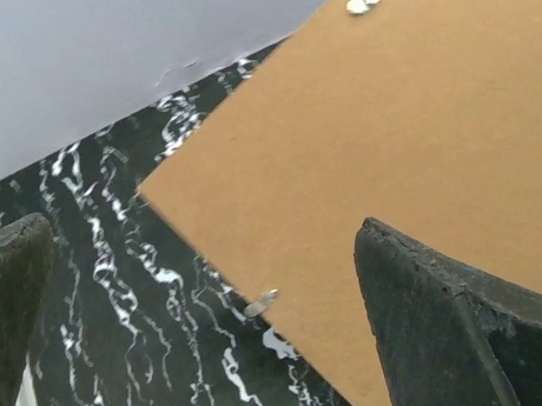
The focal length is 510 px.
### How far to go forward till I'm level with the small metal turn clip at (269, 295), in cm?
5.4

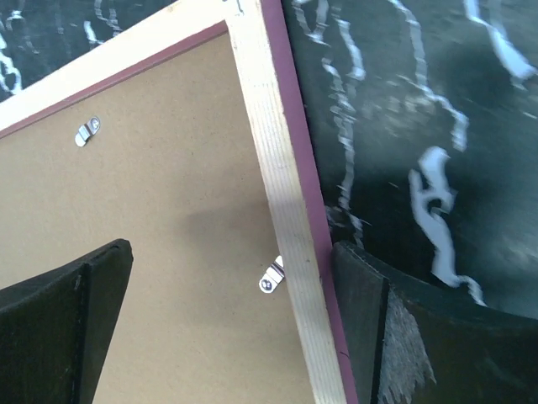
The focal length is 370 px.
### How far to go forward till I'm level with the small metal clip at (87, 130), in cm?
8.7

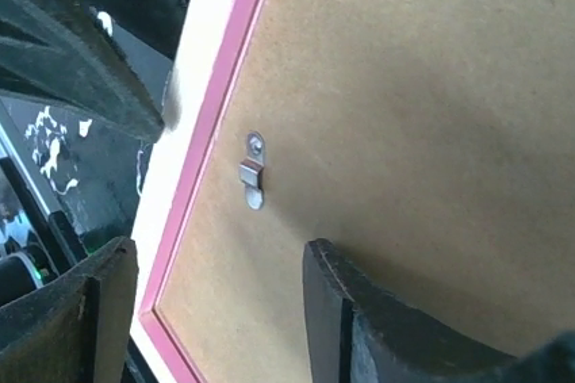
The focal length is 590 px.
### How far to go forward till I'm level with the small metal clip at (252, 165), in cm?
2.9

